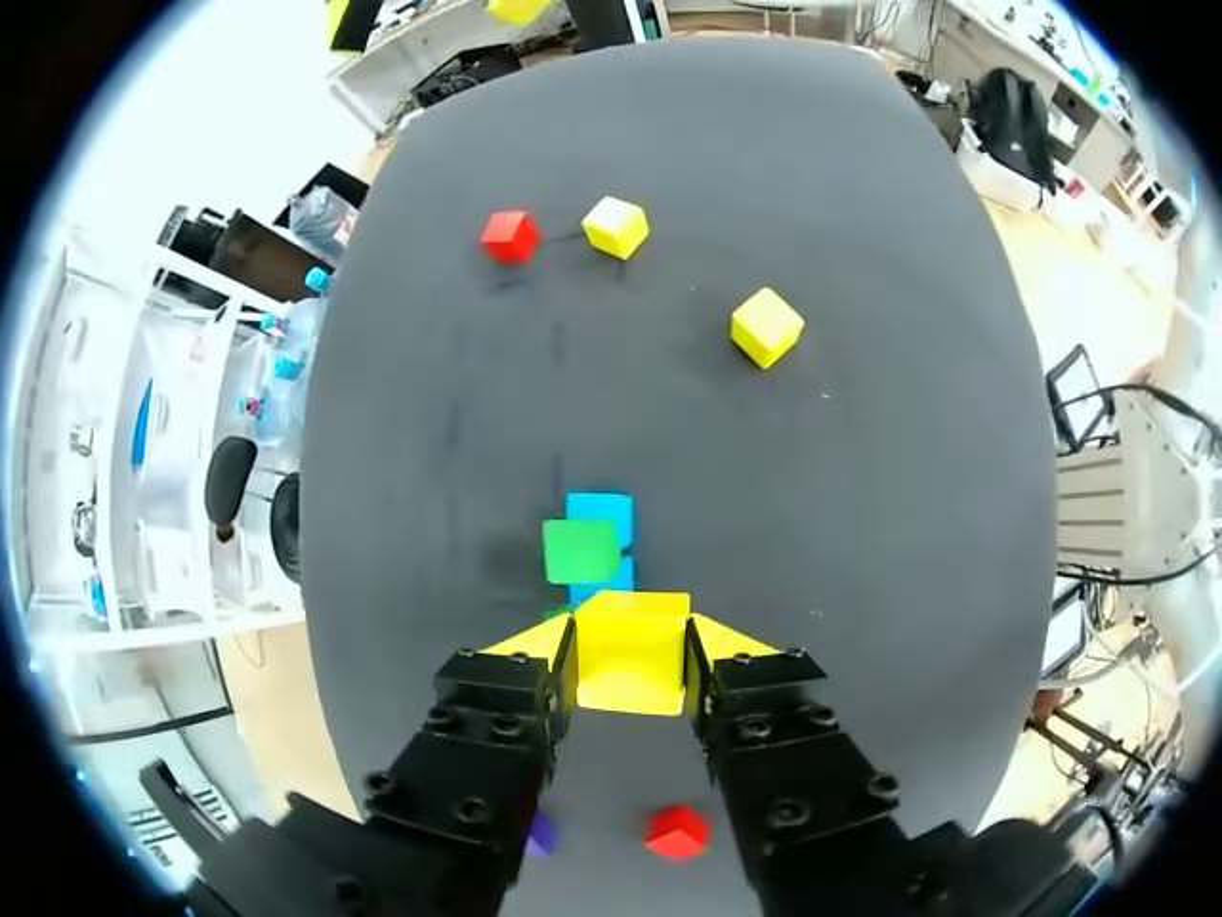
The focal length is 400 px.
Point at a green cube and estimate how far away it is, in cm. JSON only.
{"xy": [579, 545], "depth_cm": 18.2}
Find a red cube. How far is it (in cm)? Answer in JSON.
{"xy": [510, 237], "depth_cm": 24.6}
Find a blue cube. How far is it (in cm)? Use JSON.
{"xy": [587, 505], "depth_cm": 21.4}
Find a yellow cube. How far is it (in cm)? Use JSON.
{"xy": [617, 224], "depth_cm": 22.8}
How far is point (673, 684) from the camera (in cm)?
9.4
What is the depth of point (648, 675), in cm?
9.5
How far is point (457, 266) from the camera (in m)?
0.291
